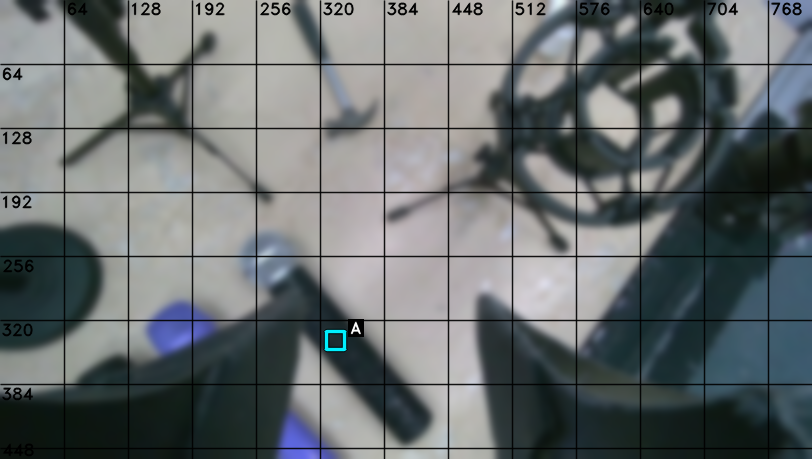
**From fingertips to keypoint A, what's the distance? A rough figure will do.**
233 millimetres

